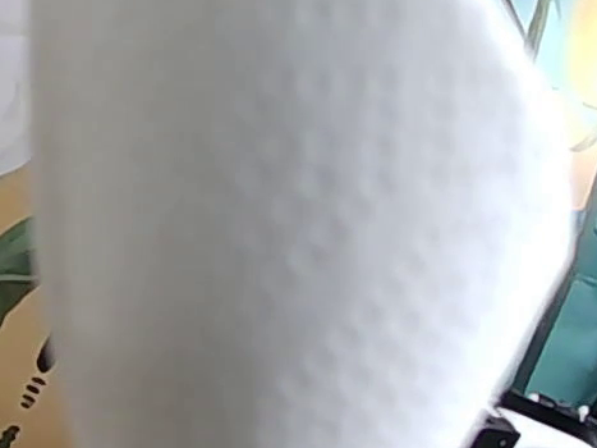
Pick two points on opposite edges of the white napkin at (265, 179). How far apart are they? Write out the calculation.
True span ≈ 3.6 cm
Edges: (33, 182), (568, 177)
Span in pixels = √((568 - 33)² + (182 - 177)²) = 535 px
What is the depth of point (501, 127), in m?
0.051
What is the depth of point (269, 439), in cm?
5.3
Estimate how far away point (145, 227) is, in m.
0.052
